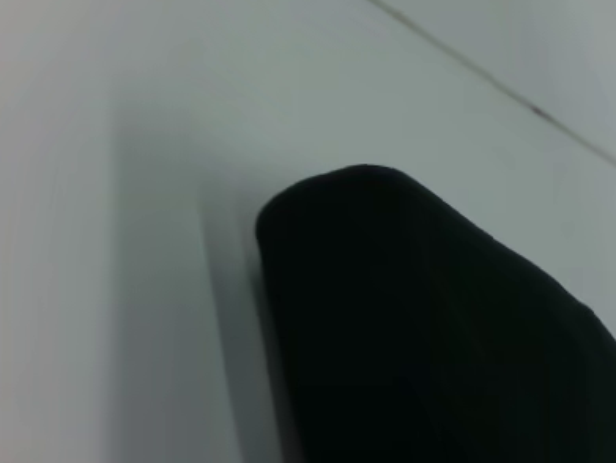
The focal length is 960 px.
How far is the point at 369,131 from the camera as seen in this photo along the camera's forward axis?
1.066 feet

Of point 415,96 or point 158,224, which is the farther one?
point 415,96

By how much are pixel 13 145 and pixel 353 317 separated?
0.088m

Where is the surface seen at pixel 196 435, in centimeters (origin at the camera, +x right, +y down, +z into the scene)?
(-2.4, 4.4, 20.6)

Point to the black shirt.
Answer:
[465,397]

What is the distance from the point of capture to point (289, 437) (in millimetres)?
229

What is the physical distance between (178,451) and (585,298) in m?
0.249

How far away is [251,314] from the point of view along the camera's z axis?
0.780 ft

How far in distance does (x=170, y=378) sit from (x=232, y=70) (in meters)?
0.107

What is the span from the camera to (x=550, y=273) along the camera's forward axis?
38.9 centimetres

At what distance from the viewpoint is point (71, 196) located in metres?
0.209

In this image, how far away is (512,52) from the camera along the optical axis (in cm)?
46.8

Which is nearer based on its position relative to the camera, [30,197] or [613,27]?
[30,197]

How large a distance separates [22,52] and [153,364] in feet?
0.252

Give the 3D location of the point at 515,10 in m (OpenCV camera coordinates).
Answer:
(0.106, -0.113, 0.497)

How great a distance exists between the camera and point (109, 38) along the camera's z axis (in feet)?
0.798

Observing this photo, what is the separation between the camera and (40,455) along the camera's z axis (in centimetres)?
17.5
